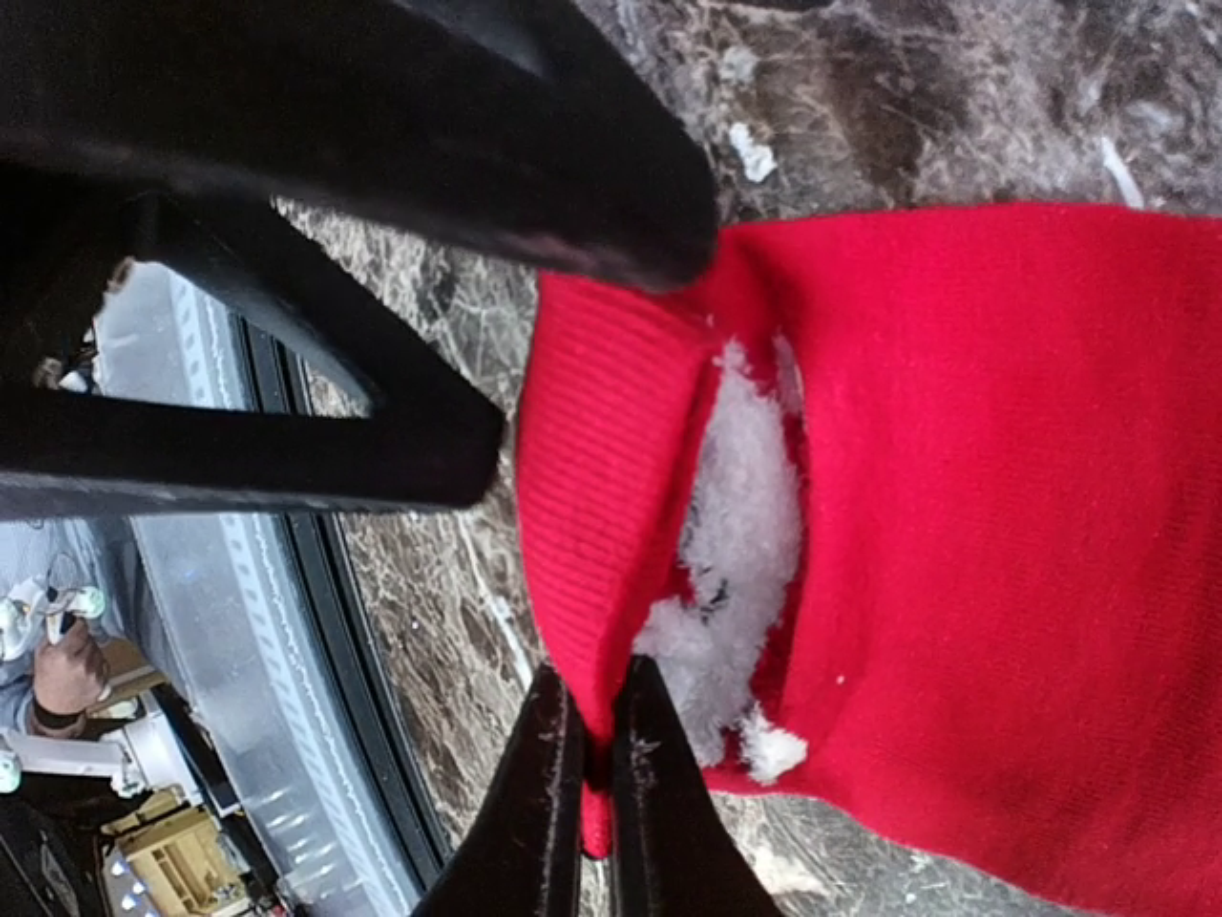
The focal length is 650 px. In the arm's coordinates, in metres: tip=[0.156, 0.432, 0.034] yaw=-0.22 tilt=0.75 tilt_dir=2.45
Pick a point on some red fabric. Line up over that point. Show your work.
Red fabric: at (995, 654)
Going straight down, the gripper lands at: (673, 640)
Gap right in the image ≈ 0.043 m
Gap up in the image ≈ 0.014 m (measured parallel to the ground, though from here the point appears below the landing spot)
Image right, in the arm's axes = (cos(yaw), sin(yaw)) = (cos(-0.22), sin(-0.22)) = (0.976, -0.218)
Image up, in the arm's axes = (-sin(yaw), cos(yaw)) = (0.218, 0.976)
Move = gap right · image right + gap up · image up = 0.043 · (0.976, -0.218) + 0.014 · (0.218, 0.976) = (0.045, 0.004) m
New position = tip + move = (0.156, 0.432) + (0.045, 0.004) = (0.201, 0.436) m
Length of the move = √(0.045² + 0.004²) = 0.045 m
Lined up before the move (within 0.02 m)? 0.045 ≥ 0.02, so no
